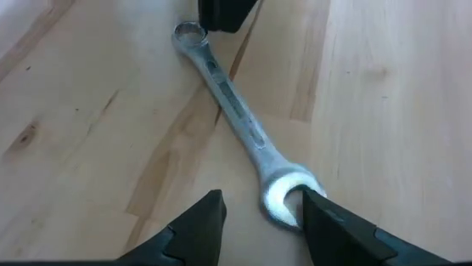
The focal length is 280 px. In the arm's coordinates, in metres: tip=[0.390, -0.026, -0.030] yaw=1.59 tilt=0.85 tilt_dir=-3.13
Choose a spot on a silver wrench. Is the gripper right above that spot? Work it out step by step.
Silver wrench: pixel (284, 175)
Spot straight below the gripper: (262, 205)
Offset right in the picture ≈ 0.010 m
Offset up in the picture ≈ 0.013 m
Picture right, in the arm's axes = (cos(yaw), sin(yaw)) = (cos(1.59), sin(1.59)) = (-0.019, 1.000)
Picture up, in the arm's axes = (-sin(yaw), cos(yaw)) = (-1.000, -0.019)
Move = offset right × picture right + offset up × picture up = 0.010 × (-0.019, 1.000) + 0.013 × (-1.000, -0.019) = (-0.013, 0.010) m
New position = tip + move = (0.390, -0.026) + (-0.013, 0.010) = (0.377, -0.016) m
Length of the move = √((-0.013)² + 0.010²) = 0.016 m
Lined up (within 0.02 m)? 0.016 < 0.02, so yes
